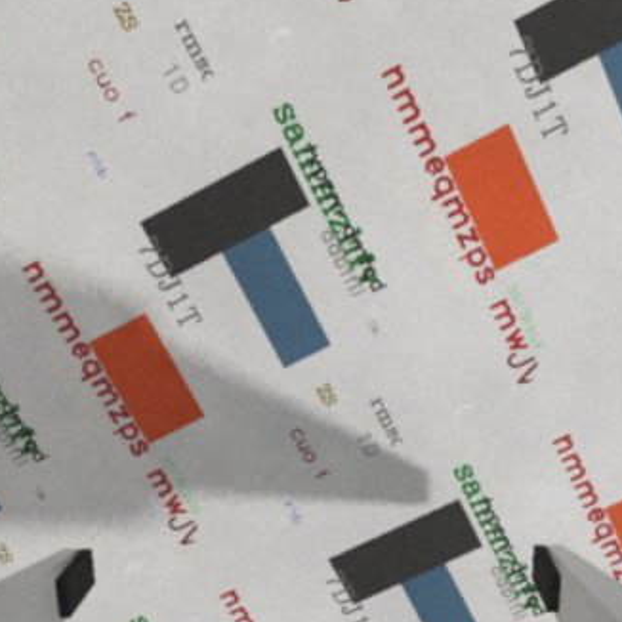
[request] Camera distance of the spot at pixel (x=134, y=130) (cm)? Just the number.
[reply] 16.8
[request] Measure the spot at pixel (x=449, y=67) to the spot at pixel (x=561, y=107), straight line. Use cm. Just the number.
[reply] 2.5
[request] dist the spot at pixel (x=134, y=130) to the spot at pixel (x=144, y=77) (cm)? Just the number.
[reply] 1.1
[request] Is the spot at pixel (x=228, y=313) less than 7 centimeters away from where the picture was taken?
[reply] Nope.
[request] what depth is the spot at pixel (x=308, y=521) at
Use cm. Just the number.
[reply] 17.6
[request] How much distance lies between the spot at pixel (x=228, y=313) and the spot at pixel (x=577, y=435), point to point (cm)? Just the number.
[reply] 8.6
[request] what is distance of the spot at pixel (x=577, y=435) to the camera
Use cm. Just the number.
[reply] 16.7
